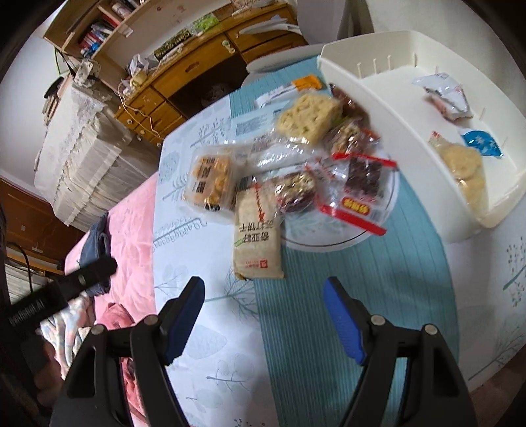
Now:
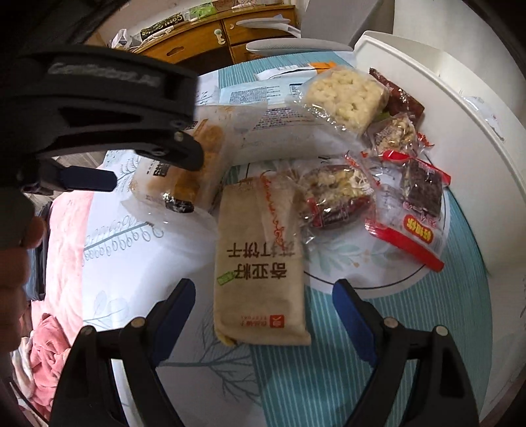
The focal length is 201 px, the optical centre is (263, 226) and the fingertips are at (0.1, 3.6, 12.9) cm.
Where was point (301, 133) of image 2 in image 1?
[279, 152]
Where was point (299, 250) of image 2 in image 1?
[275, 224]
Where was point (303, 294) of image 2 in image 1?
[279, 249]
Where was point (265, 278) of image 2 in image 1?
[258, 241]
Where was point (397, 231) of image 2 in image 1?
[338, 208]
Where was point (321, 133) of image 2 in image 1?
[290, 149]
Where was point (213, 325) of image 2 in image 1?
[235, 271]
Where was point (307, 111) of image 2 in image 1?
[276, 139]
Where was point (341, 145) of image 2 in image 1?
[305, 155]
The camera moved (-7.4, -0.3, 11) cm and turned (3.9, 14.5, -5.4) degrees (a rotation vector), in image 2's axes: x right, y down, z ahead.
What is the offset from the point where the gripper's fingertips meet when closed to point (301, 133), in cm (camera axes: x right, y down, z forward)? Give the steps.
Same point in image 1: (279, 152)
Lens distortion: small
Without the rotation = (279, 152) rotated by (-3.9, -14.5, 5.4) degrees = (234, 166)
Disparity in x = 234 - 301 = -67 px
Pixels from centre = 234 - 263 = -29 px
Depth = (focal length * move right - pixels from centre * move ahead) / disparity = (201 * (-7.4) - (-29) * 11) / (-67) = (-1487.4 - (-319)) / (-67) = -1168.4 / (-67) = 17.4 cm
Right of the camera ≈ 3.6 cm
Down from the camera ≈ -8.7 cm
From the fingertips = (right, down, depth) - fingertips = (3.6, -8.7, 17.4) - (0.1, 3.6, 12.9) = (3.5, -12.3, 4.5) cm
Would the fingertips close on that exact spot? no
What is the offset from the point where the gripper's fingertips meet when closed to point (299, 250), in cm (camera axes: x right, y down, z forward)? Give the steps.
Same point in image 1: (275, 224)
Lens distortion: small
Without the rotation = (275, 224) rotated by (-3.9, -14.5, 5.4) degrees = (223, 237)
Disparity in x = 223 - 299 = -76 px
Pixels from centre = 223 - 263 = -40 px
Depth = (focal length * move right - pixels from centre * move ahead) / disparity = (201 * (-7.4) - (-40) * 11) / (-76) = (-1487.4 - (-440)) / (-76) = -1047.4 / (-76) = 13.8 cm
Right of the camera = (x - centre x) * depth / focal length = (299 - 263) * 13.8 / 201 = 2.5 cm
Down from the camera = (y - centre y) * depth / focal length = (250 - 226) * 13.8 / 201 = 1.6 cm
From the fingertips = (right, down, depth) - fingertips = (2.5, 1.6, 13.8) - (0.1, 3.6, 12.9) = (2.4, -2.0, 0.9) cm
Would the fingertips close on that exact spot? maybe
